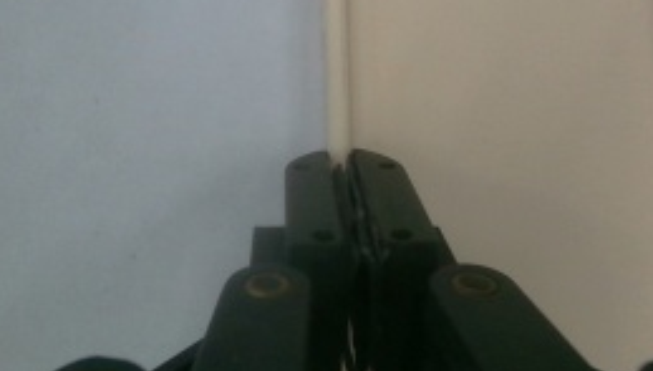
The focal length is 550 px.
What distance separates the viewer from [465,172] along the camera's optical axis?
0.335ft

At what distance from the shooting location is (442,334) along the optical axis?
0.067 m

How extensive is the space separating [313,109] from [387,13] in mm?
24

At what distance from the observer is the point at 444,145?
4.01 inches

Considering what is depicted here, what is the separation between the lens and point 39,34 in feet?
0.364

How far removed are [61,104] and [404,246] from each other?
3.09 inches

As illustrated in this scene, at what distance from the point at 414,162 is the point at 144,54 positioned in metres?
0.061

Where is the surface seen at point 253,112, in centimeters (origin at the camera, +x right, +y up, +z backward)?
(-1.6, 1.6, -11.5)

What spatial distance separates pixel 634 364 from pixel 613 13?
0.072 meters

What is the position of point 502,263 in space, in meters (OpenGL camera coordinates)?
(0.032, -0.014, -0.102)

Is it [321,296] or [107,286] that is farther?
[107,286]

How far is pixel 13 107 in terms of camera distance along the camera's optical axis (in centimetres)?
10.9

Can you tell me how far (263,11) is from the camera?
0.118 meters

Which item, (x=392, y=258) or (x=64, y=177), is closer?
(x=392, y=258)

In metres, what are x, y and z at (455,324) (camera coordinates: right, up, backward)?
(0.014, -0.016, -0.064)

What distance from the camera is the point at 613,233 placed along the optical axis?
104 millimetres

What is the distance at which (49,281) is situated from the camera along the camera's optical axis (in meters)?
0.107

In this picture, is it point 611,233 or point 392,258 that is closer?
point 392,258

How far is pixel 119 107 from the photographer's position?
4.40 inches

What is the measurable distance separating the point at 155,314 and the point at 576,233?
0.269ft

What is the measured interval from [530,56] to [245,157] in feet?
0.193
